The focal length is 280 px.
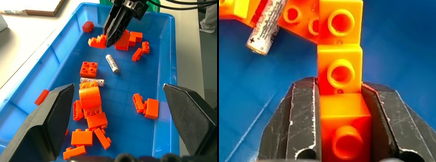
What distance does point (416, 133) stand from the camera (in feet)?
0.238

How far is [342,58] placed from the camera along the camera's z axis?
4.12 inches

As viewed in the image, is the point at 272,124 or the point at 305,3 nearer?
the point at 272,124

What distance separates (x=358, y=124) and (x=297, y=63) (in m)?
0.080

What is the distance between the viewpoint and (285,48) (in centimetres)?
16.3

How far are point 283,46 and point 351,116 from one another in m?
0.088

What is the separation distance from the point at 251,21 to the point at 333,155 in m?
0.104

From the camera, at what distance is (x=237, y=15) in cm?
14.8

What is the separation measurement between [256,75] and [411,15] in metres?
0.093

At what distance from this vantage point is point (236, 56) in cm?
16.9

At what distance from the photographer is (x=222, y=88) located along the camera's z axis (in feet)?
0.552

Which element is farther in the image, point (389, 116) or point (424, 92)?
point (424, 92)

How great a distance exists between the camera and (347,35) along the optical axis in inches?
4.38

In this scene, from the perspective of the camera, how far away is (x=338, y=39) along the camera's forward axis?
0.367 ft

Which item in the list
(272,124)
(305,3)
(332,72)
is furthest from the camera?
(305,3)

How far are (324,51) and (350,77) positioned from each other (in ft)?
0.046

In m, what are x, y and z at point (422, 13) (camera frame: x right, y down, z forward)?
(0.050, -0.036, 0.148)

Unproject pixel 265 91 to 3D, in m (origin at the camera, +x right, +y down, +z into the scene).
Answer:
(-0.036, 0.006, 0.163)

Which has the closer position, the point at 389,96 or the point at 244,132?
the point at 389,96

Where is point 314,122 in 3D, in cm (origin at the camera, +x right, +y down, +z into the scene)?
(-0.3, 1.1, 7.2)

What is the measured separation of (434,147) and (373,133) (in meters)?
0.022

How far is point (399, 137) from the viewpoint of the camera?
7.0 centimetres

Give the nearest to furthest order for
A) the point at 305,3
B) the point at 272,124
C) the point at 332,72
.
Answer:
the point at 272,124, the point at 332,72, the point at 305,3
